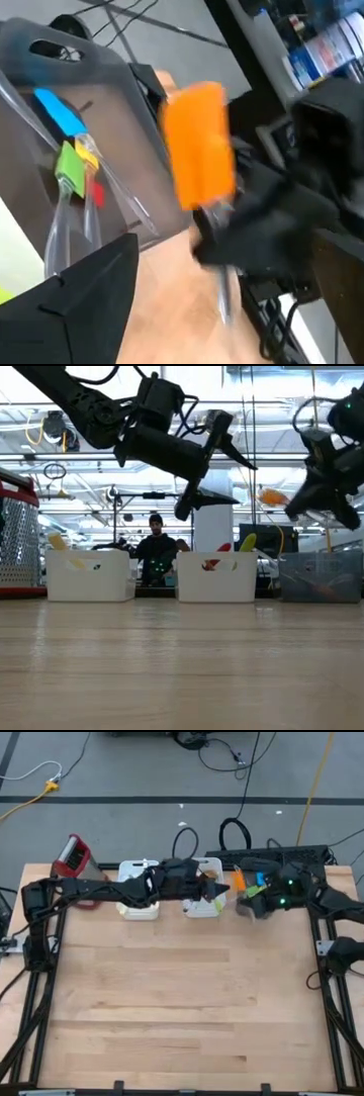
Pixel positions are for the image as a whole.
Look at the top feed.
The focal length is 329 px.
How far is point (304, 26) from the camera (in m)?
0.872
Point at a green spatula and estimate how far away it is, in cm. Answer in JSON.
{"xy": [73, 168], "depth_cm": 27.5}
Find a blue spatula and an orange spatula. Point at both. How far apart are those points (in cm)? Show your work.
Blue spatula: pixel (60, 109), depth ~ 32.3 cm
Orange spatula: pixel (199, 141), depth ~ 15.2 cm
Difference across the image ~ 14.5 cm
Depth difference = 32.3 - 15.2 = 17.1 cm
Straight-line distance = sqrt(difference across the image**2 + depth difference**2) = sqrt(14.5**2 + 17.1**2) = 22.4 cm
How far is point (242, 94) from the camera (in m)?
0.781
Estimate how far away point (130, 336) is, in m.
0.305
